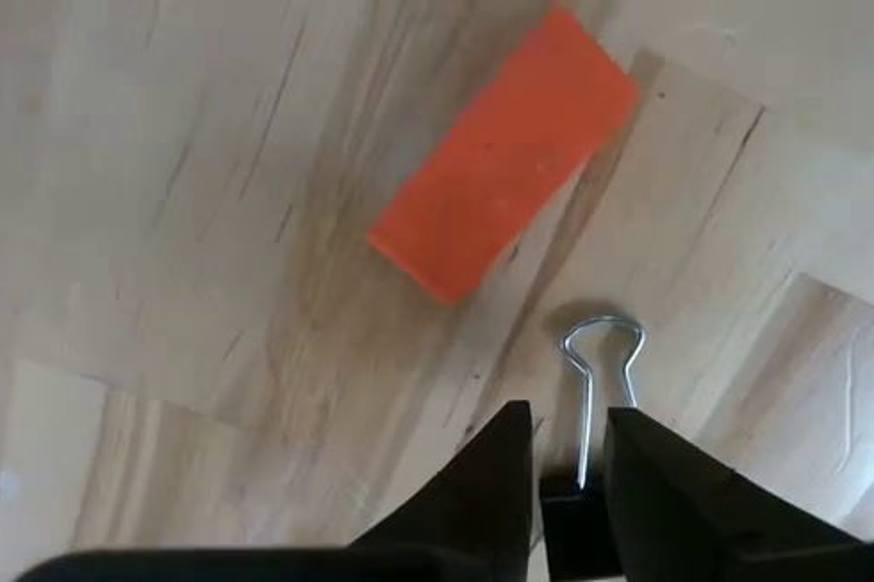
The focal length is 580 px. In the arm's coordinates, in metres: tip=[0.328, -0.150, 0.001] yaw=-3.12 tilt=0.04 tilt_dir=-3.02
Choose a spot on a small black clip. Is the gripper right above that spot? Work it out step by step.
Small black clip: pixel (575, 523)
Where the gripper would land: (571, 409)
Offset right in the image ~ 0.001 m
Offset up in the image ~ -0.023 m
Image right, in the arm's axes = (cos(yaw), sin(yaw)) = (cos(-3.12), sin(-3.12)) = (-1.000, -0.022)
Image up, in the arm's axes = (-sin(yaw), cos(yaw)) = (0.022, -1.000)
Move = offset right * image right + offset up * image up = 0.001 * (-1.000, -0.022) + (-0.023) * (0.022, -1.000) = (-0.002, 0.023) m
Goal = tip + move = (0.328, -0.150) + (-0.002, 0.023) = (0.326, -0.127) m
Length of the move = sqrt((-0.002)**2 + 0.023**2) = 0.023 m
Lined up (within 0.02 m)? 0.023 >= 0.02, so no
